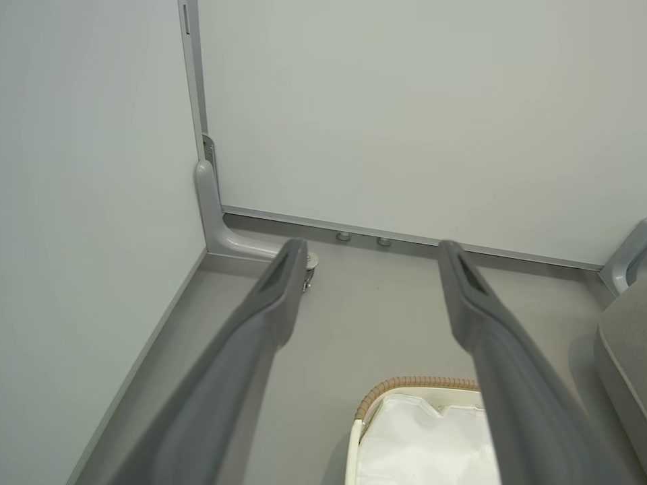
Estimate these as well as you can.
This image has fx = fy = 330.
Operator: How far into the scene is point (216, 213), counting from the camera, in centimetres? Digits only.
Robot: 59
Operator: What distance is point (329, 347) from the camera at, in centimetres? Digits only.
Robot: 60
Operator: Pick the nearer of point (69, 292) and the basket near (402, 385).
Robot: point (69, 292)
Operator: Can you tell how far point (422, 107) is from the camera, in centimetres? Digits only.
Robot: 55
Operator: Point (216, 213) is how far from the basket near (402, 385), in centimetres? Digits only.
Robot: 41
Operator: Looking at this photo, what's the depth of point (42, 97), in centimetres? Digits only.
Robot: 25
